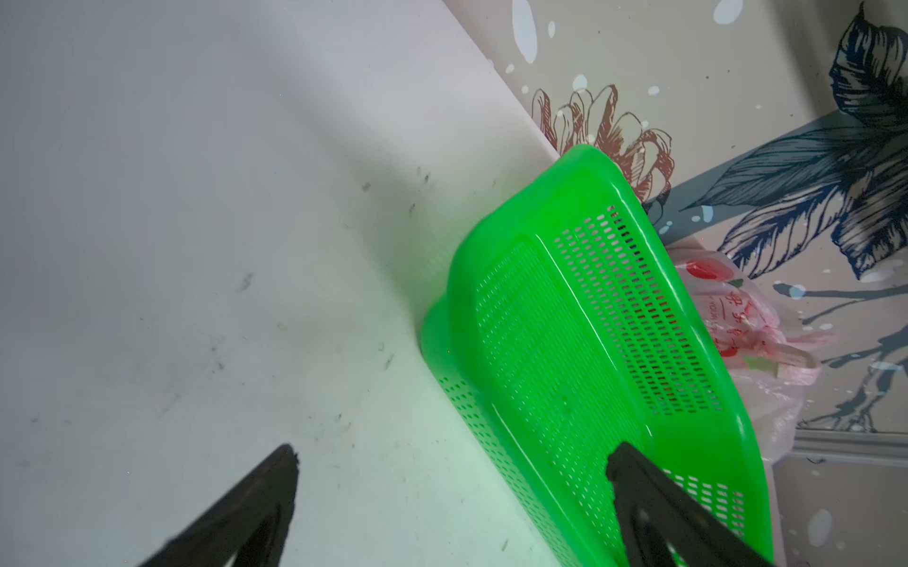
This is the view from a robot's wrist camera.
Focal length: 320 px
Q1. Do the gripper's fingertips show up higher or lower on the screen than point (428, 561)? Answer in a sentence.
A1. In the image, the gripper's fingertips appear higher than point (428, 561).

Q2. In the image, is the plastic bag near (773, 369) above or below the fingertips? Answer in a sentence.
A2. The plastic bag near (773, 369) appears above the fingertips in the image.

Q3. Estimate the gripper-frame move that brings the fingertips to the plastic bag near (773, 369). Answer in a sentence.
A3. The hand-frame displacement from the fingertips to the plastic bag near (773, 369) is 32.7 cm to the right, 13.4 cm down and 18.2 cm forward.

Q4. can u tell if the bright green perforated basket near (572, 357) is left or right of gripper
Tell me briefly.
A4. Hmm, right.

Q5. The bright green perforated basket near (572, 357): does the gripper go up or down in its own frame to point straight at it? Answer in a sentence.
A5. For pointing at the bright green perforated basket near (572, 357), the required vertical shift in the gripper frame is down.

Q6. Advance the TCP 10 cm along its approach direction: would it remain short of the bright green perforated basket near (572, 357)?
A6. Yes

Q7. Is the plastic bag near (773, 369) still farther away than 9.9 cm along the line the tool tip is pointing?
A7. Yes

